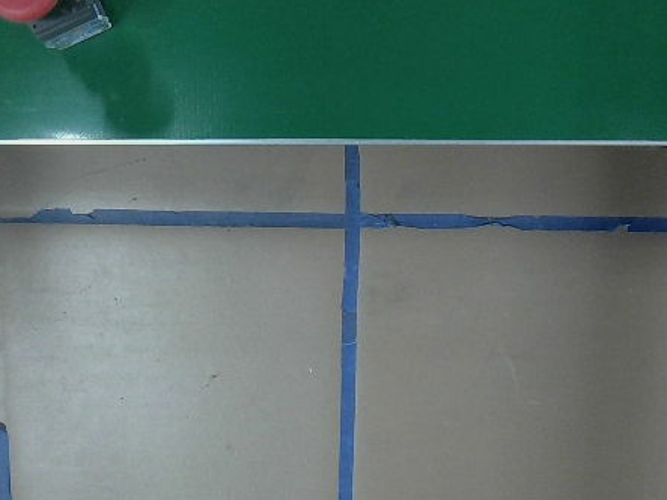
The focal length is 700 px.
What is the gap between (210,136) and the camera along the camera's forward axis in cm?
39.3

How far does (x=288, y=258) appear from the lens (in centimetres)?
47.4

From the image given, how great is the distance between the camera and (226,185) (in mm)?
470

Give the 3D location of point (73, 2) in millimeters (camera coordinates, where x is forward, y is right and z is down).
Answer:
(358, -131, -125)

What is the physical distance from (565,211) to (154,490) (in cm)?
34.5

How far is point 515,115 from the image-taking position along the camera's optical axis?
0.388 meters

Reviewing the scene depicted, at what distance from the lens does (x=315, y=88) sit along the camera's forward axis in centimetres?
38.9

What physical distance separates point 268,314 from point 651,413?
0.272 meters

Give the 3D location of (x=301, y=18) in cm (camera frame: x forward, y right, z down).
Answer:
(38.7, -1.7, -12.5)

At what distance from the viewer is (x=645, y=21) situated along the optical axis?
38.3cm

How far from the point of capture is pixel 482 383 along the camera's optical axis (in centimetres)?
48.0

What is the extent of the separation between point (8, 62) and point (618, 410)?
442mm

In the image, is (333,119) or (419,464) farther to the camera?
(419,464)

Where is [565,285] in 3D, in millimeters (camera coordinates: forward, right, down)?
(472, 155, 24)

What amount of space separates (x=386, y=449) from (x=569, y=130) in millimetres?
245

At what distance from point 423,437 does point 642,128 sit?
9.57 inches

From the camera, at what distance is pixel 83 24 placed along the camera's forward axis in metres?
0.371

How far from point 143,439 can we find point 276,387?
0.335 feet

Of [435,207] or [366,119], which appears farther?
[435,207]

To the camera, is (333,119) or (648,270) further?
(648,270)

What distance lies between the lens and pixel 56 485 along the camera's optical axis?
19.40 inches
